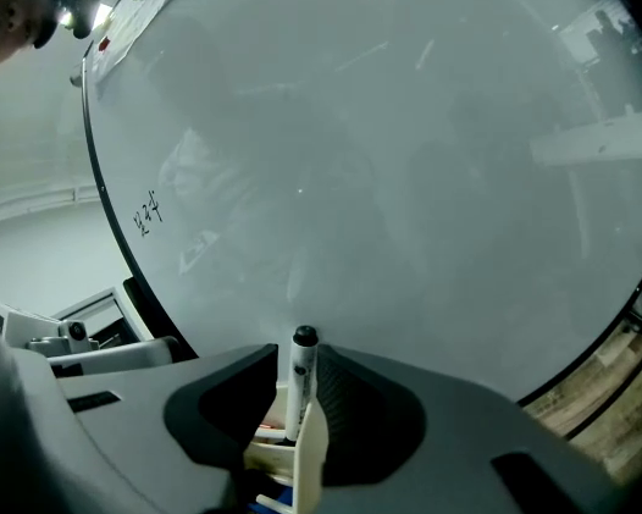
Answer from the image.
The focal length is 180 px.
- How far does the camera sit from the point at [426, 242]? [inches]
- Roughly 3.5 inches.
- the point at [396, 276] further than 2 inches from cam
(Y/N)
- Y
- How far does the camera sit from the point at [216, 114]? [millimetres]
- Close to 85 millimetres.
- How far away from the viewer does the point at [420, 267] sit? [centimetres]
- Around 9.3 centimetres.
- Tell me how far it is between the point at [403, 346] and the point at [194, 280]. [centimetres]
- 15.7 centimetres
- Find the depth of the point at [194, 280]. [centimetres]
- That's 12.3 centimetres.
